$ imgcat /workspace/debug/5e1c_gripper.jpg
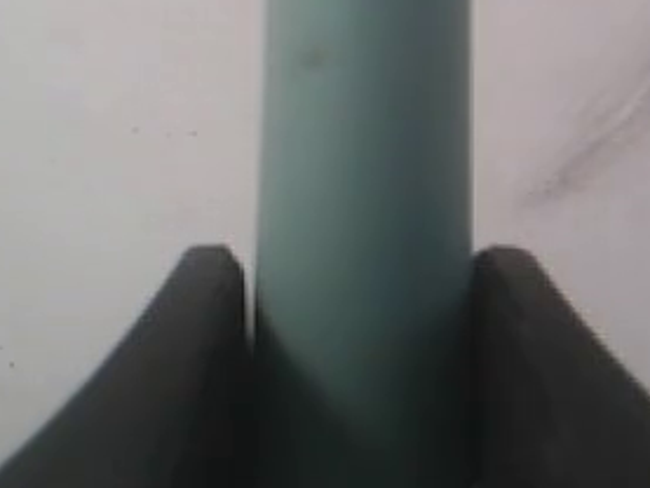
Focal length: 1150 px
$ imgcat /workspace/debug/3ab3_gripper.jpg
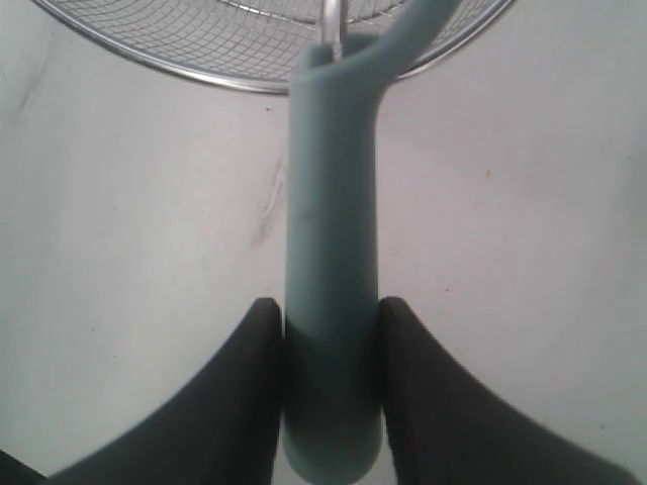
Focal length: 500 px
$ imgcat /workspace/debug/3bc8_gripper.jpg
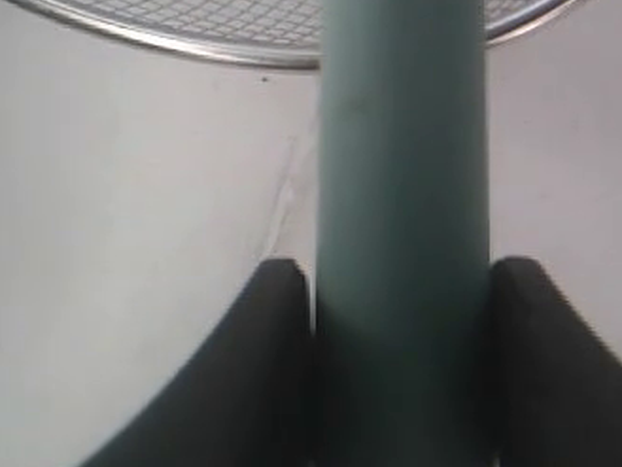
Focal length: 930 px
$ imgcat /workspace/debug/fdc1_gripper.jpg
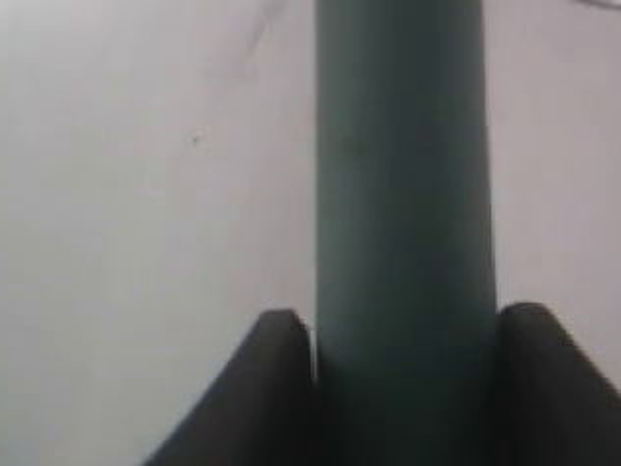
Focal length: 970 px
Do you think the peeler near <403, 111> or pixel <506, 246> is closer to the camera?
the peeler near <403, 111>
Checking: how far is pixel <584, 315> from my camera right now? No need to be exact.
278 mm
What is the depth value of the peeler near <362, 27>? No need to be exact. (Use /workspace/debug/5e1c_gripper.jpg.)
104 mm
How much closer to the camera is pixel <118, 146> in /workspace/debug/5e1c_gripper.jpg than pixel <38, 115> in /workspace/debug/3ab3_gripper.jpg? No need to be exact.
65 mm
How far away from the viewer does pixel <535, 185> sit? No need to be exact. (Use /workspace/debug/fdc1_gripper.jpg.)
284 mm
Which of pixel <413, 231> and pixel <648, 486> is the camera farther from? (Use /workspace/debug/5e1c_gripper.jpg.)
pixel <413, 231>
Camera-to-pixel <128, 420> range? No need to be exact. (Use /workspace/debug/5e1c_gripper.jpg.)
88 mm
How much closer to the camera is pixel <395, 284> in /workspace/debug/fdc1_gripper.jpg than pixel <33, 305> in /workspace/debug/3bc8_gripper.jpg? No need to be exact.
218 mm
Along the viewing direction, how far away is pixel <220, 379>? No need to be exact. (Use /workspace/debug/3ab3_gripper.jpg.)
83 mm
